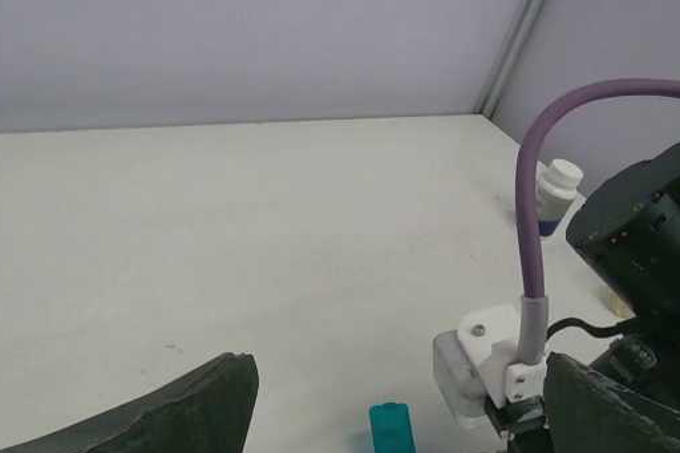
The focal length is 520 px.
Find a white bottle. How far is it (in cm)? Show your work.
Pixel: (557, 187)
Edge pixels: (551, 233), (562, 160)
Apparent size = sqrt((562 - 551)**2 + (233 - 160)**2) = 74 px
Actual size ~ 8.7 cm
Distance from the camera = focal length * actual size / apparent size = 520 * 8.7 / 74 = 61.1 cm
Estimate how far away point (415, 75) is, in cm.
76.8
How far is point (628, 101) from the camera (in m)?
0.717
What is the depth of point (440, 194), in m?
0.637
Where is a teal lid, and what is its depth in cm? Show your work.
Pixel: (388, 417)
Edge pixels: (372, 437), (411, 431)
Apparent size = sqrt((411 - 372)**2 + (437 - 431)**2) = 39 px
Actual size ~ 2.6 cm
Distance from the camera = focal length * actual size / apparent size = 520 * 2.6 / 39 = 34.7 cm
